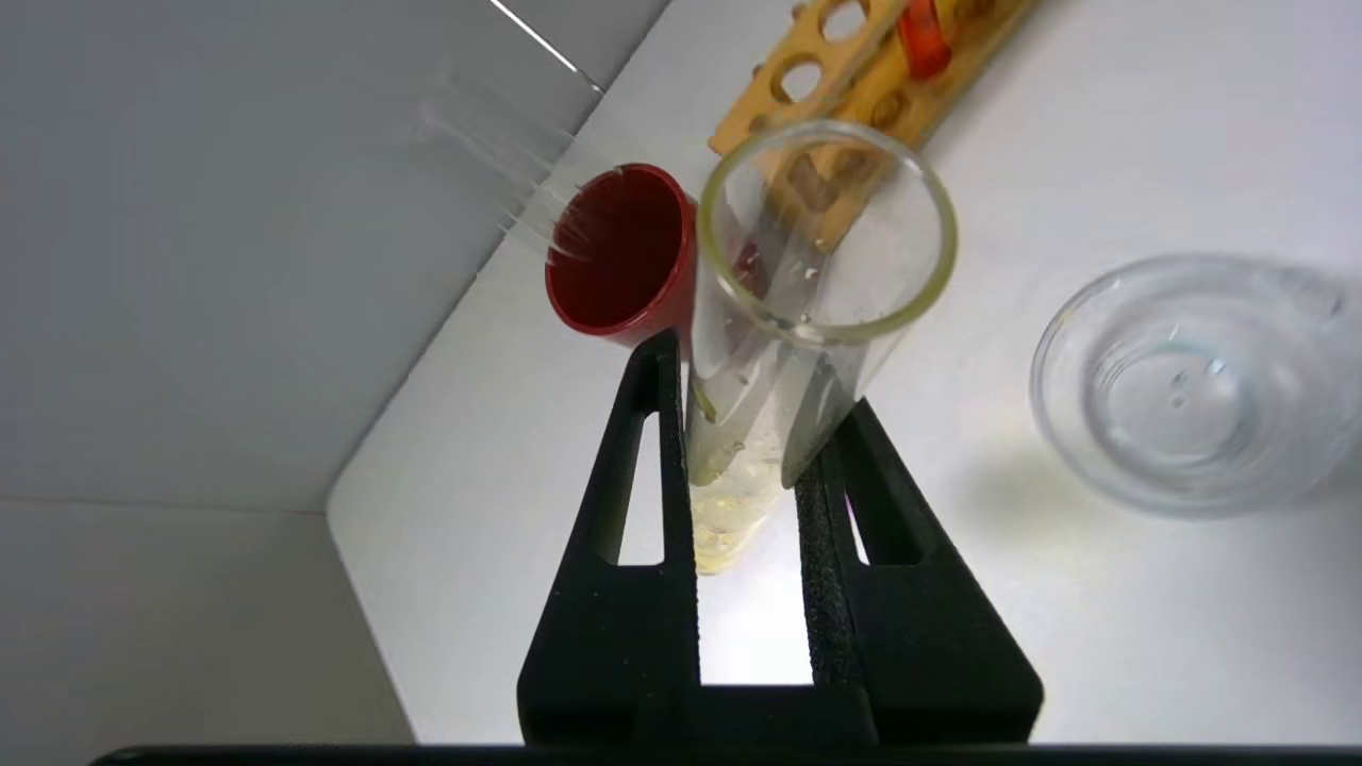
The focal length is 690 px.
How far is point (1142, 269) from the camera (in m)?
0.27
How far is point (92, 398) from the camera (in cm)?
40.9
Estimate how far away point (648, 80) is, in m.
0.45
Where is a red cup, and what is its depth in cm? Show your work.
Pixel: (621, 285)
Opposite edges: (616, 342), (625, 164)
Apparent size = √((625 - 616)² + (342 - 164)²) = 178 px
Actual size ≈ 8.4 cm
Depth = focal length · actual size / apparent size = 690 · 8.4 / 178 = 32.6 cm
